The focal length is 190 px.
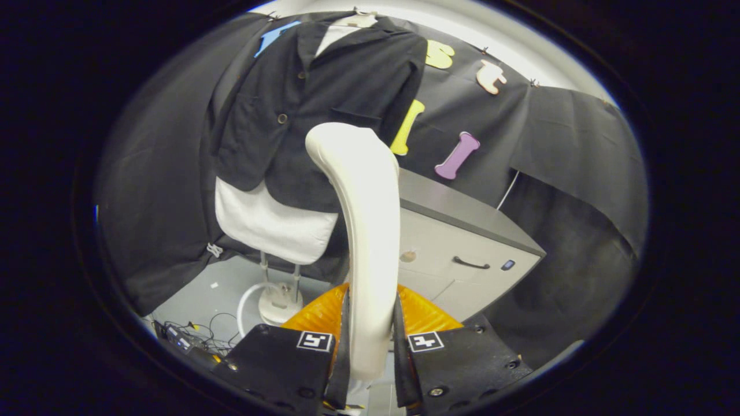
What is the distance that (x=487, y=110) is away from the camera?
720 millimetres

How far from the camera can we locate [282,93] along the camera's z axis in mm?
286

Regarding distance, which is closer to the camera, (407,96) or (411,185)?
(407,96)

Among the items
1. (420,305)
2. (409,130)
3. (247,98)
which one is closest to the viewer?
(420,305)

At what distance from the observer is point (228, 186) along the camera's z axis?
353 mm

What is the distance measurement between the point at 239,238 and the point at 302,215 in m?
0.223

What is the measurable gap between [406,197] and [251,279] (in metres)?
1.162

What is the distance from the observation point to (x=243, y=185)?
35.0 cm

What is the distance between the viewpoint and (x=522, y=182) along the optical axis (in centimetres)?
78.8

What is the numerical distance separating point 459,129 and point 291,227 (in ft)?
2.961

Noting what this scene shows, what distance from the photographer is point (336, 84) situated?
0.293 meters

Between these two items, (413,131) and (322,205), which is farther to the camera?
(413,131)

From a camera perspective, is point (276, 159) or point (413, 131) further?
point (413, 131)

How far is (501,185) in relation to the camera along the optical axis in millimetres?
893

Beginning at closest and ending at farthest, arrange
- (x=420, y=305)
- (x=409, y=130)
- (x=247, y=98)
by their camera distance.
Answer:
1. (x=420, y=305)
2. (x=247, y=98)
3. (x=409, y=130)

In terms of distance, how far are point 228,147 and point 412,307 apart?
1.631 feet

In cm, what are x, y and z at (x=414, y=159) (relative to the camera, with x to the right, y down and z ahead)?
(19.4, -29.3, 87.6)

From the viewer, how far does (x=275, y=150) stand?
0.334 metres

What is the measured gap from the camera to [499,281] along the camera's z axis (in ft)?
1.436

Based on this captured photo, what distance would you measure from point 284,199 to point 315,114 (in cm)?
22.2

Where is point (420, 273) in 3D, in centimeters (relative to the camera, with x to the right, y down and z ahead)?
(10.5, 16.7, 40.5)

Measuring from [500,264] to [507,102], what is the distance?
1021 millimetres

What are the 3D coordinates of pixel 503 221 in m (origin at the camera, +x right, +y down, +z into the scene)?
(0.435, 0.039, 0.522)
